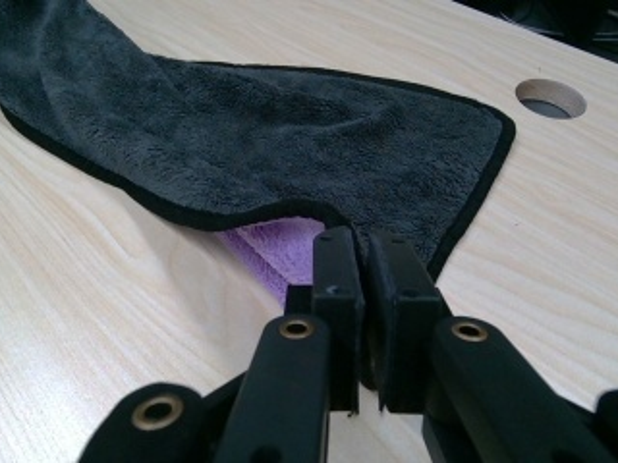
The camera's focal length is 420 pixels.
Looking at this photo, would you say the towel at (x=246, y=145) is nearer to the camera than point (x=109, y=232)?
No.

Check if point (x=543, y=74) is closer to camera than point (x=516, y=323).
No.

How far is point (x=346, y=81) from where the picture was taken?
30.3cm.

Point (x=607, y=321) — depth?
19.4cm.

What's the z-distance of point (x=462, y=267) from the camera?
21.3cm.

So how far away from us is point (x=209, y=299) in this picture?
20.3cm.

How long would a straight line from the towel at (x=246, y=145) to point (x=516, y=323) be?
18.1cm.

